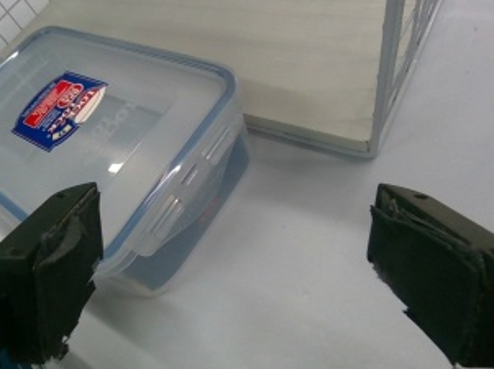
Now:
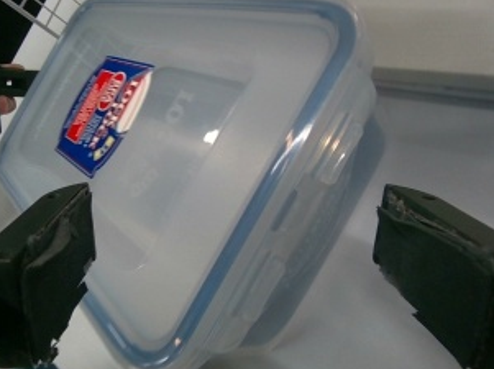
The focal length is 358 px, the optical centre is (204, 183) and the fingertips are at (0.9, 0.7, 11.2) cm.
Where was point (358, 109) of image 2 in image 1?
[233, 125]
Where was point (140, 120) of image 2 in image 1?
[94, 117]
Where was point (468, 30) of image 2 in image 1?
[297, 102]
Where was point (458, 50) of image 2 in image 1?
[291, 112]
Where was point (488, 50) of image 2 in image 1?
[306, 114]
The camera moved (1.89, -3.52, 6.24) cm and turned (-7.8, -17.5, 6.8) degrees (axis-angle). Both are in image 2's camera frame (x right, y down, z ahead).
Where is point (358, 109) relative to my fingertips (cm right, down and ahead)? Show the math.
In image 1: (233, 125)
Lens distortion: small
Corrected for the turn = (233, 125) rotated by (7.8, 17.5, -6.8) degrees = (341, 57)
Shift in y = 57 - 109 = -52 px
Pixels from centre = 57 - 183 = -126 px
Depth = (focal length · move down - pixels from centre · move ahead) / shift = (358 · (-3.52) - (-126) · 6.24) / (-52) = (-1260.16 - (-786.24)) / (-52) = -473.92 / (-52) = 9.1 cm
Right of the camera = (x - centre x) · depth / focal length = (358 - 204) · 9.1 / 358 = 3.9 cm
Down from the camera = (y - centre y) · depth / focal length = (109 - 183) · 9.1 / 358 = -1.9 cm
From the fingertips = (right, down, depth) - fingertips = (3.9, -1.9, 9.1) - (0.9, 0.7, 11.2) = (3.0, -2.6, -2.1) cm
Between the fingers? no
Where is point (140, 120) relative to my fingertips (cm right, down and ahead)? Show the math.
In image 1: (94, 117)
Lens distortion: small
Corrected for the turn = (94, 117) rotated by (7.8, 17.5, -6.8) degrees = (195, 76)
Shift in x = 195 - 140 = 55 px
Pixels from centre = 195 - 204 = -9 px
Depth = (focal length · move right - pixels from centre · move ahead) / shift = (358 · 1.89 - (-9) · 6.24) / 55 = (676.62 - (-56.16)) / 55 = 732.78 / 55 = 13.3 cm
Right of the camera = (x - centre x) · depth / focal length = (140 - 204) · 13.3 / 358 = -2.4 cm
Down from the camera = (y - centre y) · depth / focal length = (120 - 183) · 13.3 / 358 = -2.3 cm
From the fingertips = (right, down, depth) - fingertips = (-2.4, -2.3, 13.3) - (0.9, 0.7, 11.2) = (-3.3, -3.0, 2.1) cm
Between the fingers? no
